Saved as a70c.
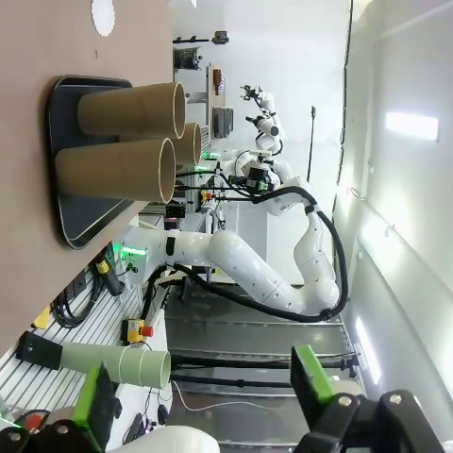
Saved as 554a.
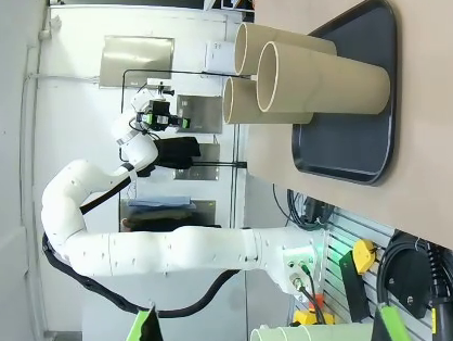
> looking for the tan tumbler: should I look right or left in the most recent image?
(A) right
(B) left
A
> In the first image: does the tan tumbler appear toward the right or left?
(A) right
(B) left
B
